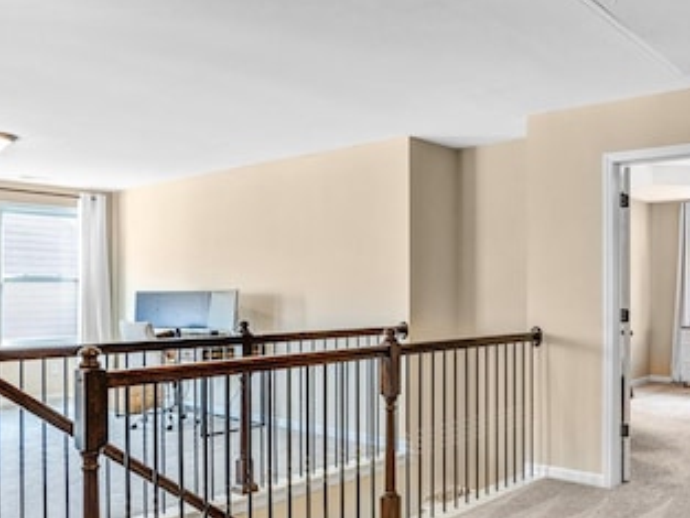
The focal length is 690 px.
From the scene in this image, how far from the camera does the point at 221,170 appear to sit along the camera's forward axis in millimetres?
7168

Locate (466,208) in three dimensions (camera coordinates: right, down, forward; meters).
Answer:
(1.02, -0.42, 5.73)

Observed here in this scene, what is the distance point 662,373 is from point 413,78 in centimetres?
633

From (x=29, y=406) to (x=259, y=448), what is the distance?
2567 millimetres

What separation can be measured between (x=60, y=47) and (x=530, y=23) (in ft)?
7.33

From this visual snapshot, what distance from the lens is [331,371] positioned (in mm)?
5840

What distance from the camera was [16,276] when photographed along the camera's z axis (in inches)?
318

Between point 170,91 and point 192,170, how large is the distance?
2837mm

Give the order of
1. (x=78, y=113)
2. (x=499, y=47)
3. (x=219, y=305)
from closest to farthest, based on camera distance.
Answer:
(x=499, y=47) < (x=78, y=113) < (x=219, y=305)

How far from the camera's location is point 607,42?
312 centimetres

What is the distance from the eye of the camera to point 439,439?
539cm

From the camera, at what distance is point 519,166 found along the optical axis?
5359mm

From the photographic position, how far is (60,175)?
759 centimetres

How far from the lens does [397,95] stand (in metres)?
4.26

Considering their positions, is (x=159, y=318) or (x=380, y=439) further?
(x=159, y=318)

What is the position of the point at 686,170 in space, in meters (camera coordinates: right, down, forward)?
(3.75, -0.99, 7.20)

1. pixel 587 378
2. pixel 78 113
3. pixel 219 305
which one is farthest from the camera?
pixel 219 305

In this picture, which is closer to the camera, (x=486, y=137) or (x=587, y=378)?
(x=587, y=378)

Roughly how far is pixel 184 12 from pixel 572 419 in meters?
2.97

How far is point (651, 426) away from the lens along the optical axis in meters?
5.58

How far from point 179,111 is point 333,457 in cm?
266

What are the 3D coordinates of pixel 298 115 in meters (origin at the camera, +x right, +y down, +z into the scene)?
(-0.27, -0.95, 4.90)

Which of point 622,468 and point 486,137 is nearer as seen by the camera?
point 622,468
